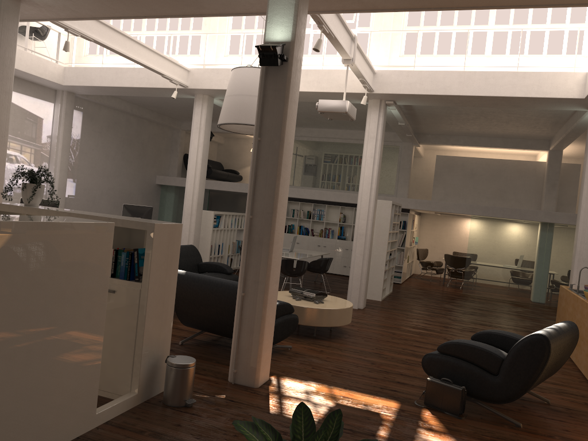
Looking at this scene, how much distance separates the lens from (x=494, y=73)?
10577mm

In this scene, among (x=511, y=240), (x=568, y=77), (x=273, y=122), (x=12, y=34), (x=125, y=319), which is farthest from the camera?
(x=511, y=240)

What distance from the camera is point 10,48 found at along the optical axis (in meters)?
7.88

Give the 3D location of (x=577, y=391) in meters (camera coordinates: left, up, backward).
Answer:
(-4.14, -2.50, -7.42)

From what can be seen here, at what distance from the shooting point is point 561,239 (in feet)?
52.6

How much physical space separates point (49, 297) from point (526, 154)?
778 inches

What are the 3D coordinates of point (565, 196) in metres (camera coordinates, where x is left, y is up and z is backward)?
(-9.04, 0.81, -16.96)

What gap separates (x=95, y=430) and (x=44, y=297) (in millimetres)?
1491

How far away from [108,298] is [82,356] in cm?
105

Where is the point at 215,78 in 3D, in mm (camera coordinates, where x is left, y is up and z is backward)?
(1956, 3546, -12706)

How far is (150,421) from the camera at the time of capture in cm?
498

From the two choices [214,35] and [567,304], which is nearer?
[567,304]

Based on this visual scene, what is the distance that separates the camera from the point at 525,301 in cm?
1636

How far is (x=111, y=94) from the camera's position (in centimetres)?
1497

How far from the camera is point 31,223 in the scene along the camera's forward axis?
3788 millimetres

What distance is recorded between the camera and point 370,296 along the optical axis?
13774 millimetres

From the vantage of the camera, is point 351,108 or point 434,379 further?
point 351,108

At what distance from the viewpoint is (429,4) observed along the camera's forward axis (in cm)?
651

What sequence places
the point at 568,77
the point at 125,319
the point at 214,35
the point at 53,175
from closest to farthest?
the point at 125,319 → the point at 568,77 → the point at 214,35 → the point at 53,175

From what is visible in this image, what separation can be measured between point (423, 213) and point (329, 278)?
259 inches

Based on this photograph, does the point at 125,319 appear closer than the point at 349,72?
Yes

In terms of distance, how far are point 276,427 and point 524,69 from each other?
9.87 m

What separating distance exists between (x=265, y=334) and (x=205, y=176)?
8.43 m
